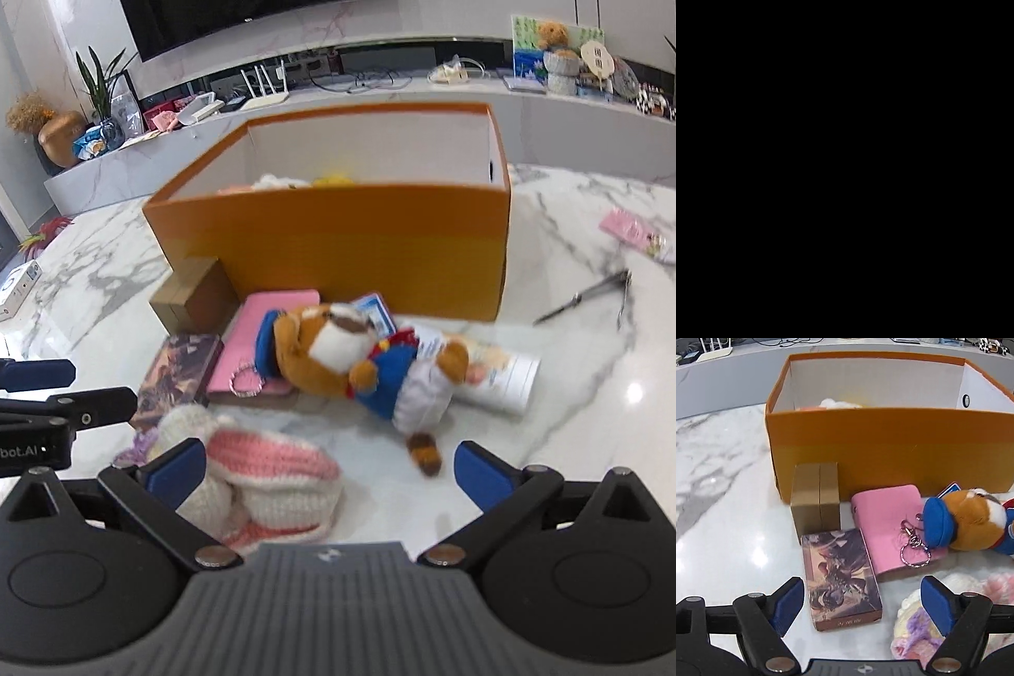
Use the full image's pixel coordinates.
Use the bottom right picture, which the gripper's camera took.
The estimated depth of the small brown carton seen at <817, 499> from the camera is 24.5 centimeters.
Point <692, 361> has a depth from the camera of 122.9 centimeters.
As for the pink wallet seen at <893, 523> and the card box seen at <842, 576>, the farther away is the pink wallet.
